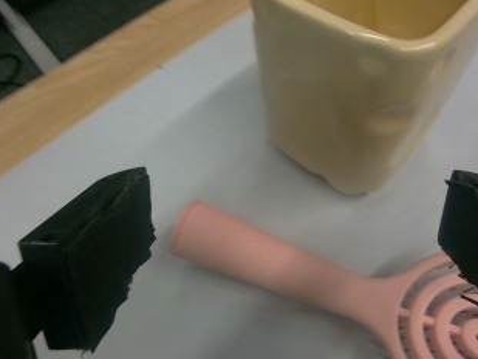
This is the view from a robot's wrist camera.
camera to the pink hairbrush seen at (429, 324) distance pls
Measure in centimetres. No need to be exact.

approx. 14 centimetres

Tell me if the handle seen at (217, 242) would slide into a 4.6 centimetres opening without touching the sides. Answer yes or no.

yes

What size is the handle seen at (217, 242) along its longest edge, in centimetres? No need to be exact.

approx. 8 centimetres

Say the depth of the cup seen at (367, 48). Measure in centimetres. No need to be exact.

approx. 11 centimetres

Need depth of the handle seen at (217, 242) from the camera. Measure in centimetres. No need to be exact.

approx. 16 centimetres

